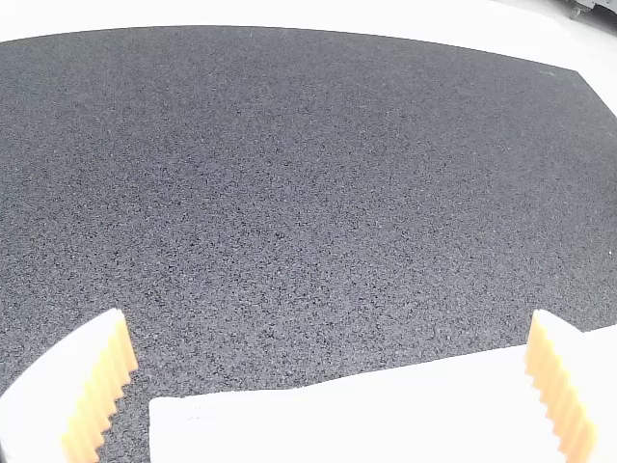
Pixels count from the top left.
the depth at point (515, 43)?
About 0.77 metres.
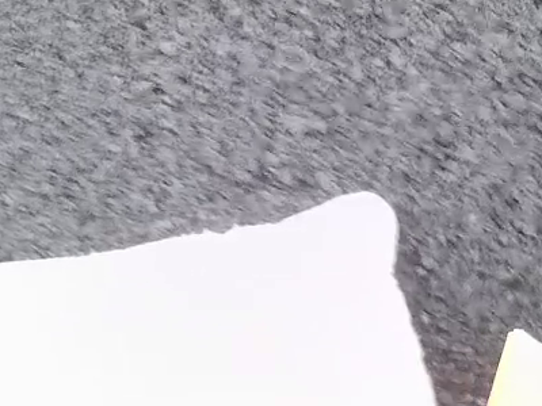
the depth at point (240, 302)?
About 0.13 metres.
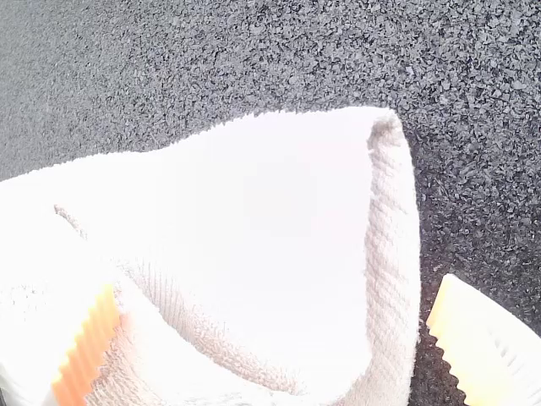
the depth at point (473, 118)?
About 0.10 metres.
